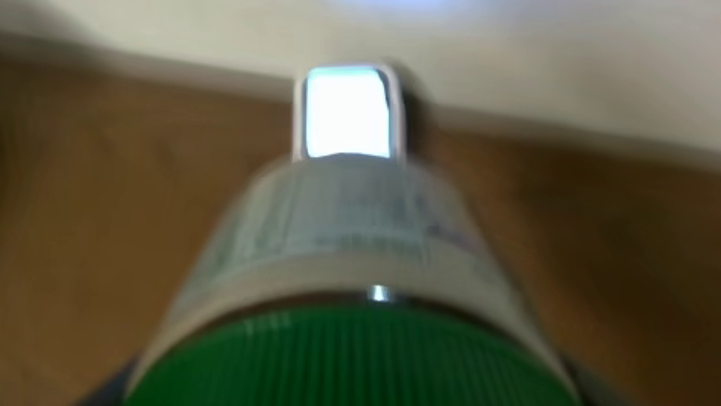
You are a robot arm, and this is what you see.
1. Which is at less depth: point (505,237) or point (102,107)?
point (505,237)
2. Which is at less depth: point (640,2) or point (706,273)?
point (640,2)
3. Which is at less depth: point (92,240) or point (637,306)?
point (637,306)
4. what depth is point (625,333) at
approx. 0.393 metres
